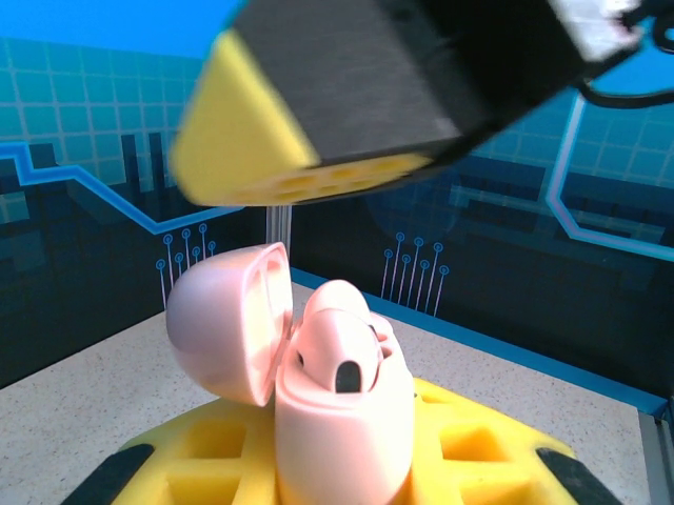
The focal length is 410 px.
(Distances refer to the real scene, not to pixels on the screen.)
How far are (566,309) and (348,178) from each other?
66.0cm

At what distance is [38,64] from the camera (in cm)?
45.7

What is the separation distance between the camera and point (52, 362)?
1.827ft

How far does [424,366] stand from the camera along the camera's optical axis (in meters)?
0.619

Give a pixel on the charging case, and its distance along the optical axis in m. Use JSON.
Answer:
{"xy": [342, 421], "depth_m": 0.051}

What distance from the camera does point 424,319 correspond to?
75.9 cm

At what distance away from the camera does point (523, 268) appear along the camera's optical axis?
662 millimetres

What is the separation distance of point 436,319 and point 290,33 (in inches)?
28.49

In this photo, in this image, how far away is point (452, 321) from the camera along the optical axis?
75.9 centimetres

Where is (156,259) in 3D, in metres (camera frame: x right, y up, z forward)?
(-0.292, -0.012, 0.661)

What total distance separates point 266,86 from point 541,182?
0.621 m

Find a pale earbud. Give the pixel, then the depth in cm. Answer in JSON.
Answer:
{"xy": [348, 363], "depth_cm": 5.5}

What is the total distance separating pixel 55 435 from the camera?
1.478 ft

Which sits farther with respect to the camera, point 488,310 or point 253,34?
point 488,310

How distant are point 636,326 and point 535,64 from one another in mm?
672

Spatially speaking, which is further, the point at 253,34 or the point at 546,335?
the point at 546,335

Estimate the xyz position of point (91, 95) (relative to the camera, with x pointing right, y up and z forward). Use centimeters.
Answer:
(-31.0, 19.8, 51.2)

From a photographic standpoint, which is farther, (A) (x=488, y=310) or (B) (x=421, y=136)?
(A) (x=488, y=310)

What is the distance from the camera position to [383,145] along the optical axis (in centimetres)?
8.7
